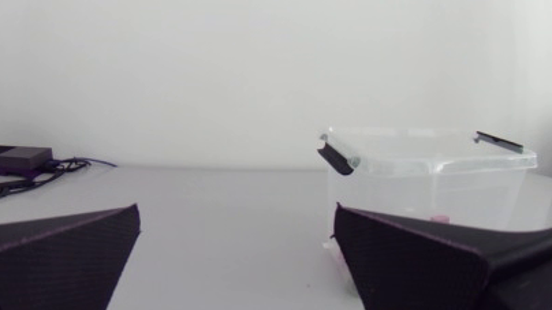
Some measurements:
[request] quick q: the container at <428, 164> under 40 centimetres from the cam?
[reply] Yes.
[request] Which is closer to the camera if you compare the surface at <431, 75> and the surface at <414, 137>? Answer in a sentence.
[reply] Of the surface at <431, 75> and the surface at <414, 137>, the lower depth value goes to the surface at <414, 137>.
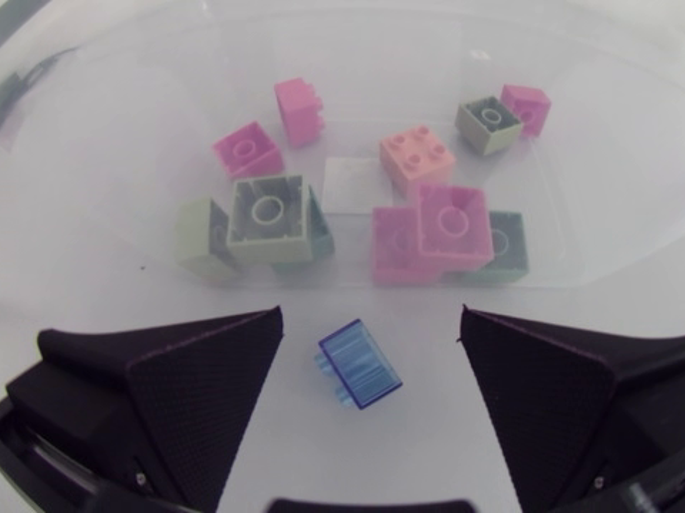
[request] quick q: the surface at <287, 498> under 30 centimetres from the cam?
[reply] Yes.
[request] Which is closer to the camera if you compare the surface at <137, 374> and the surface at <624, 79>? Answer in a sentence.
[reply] Of the surface at <137, 374> and the surface at <624, 79>, the lower depth value goes to the surface at <137, 374>.
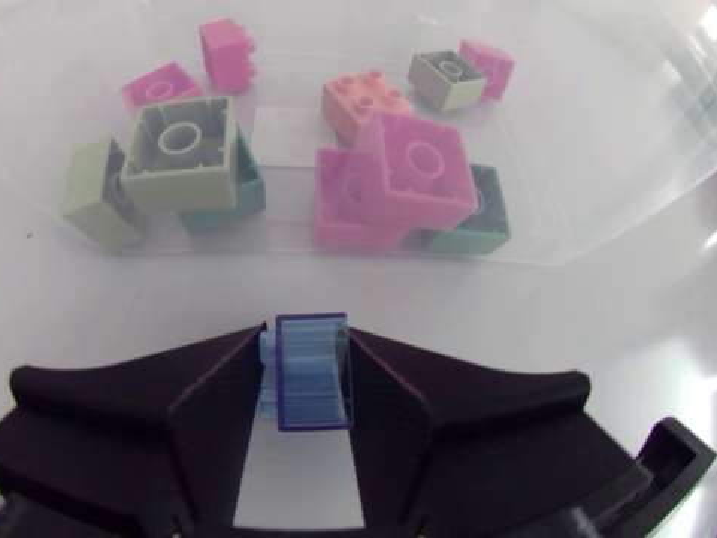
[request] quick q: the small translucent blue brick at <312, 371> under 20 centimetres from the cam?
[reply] Yes.
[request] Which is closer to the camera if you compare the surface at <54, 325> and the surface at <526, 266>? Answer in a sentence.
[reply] Of the surface at <54, 325> and the surface at <526, 266>, the lower depth value goes to the surface at <54, 325>.
